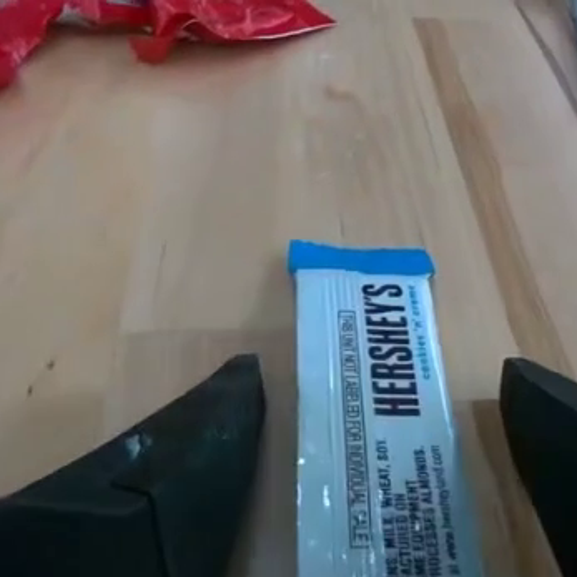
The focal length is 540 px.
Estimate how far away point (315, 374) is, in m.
0.110
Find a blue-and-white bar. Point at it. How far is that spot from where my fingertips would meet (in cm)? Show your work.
Where the fingertips would meet: pixel (393, 387), depth ≈ 10.9 cm
Blue-and-white bar: pixel (373, 414), depth ≈ 10.5 cm
Forward = object depth - fingertip depth = 10.5 - 10.9 = -0.4 cm
Right of the fingertips ≈ -0.4 cm
Down from the fingertips ≈ 0.5 cm
Total distance = √(forward² + right² + down²) = √((-0.4)² + (-0.4)² + 0.5²) = 0.8 cm
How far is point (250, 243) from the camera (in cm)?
13.2
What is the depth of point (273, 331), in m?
0.118
